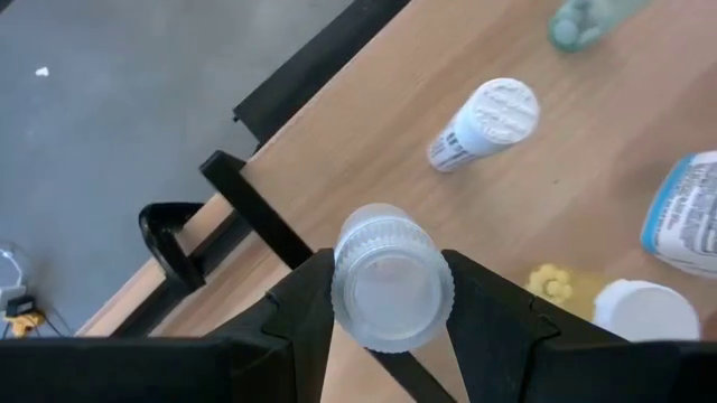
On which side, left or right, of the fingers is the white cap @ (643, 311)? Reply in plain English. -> The white cap @ (643, 311)? right.
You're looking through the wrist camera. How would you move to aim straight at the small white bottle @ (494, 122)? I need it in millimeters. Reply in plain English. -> Just 25 millimeters to the right and 43 millimeters up.
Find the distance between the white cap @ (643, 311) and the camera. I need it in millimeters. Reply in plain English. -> About 103 millimeters.
